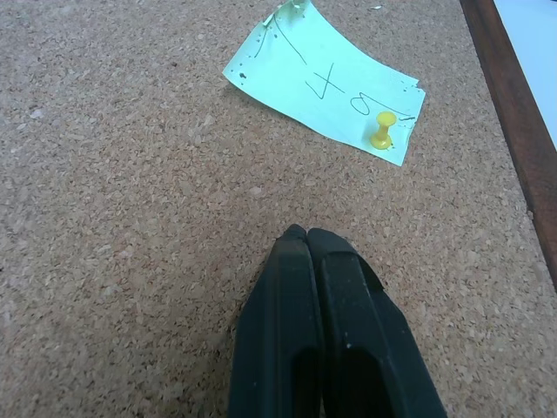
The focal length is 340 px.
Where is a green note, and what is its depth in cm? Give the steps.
Pixel: (294, 64)
Edge pixels: (253, 30), (408, 141)
Apparent span = sqrt((408 - 253)^2 + (141 - 30)^2) = 191 px
Actual span ≈ 7.3 cm
Distance = focal length * actual span / apparent span = 340 * 7.3 / 191 = 13.0 cm
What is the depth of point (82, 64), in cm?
13.5
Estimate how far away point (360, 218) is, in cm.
11.1
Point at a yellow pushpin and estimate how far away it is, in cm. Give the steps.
Pixel: (381, 141)
Edge pixels: (379, 148), (387, 111)
Apparent span = sqrt((387 - 379)^2 + (148 - 111)^2) = 38 px
Actual span ≈ 1.3 cm
Distance = focal length * actual span / apparent span = 340 * 1.3 / 38 = 11.6 cm
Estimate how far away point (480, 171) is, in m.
0.126
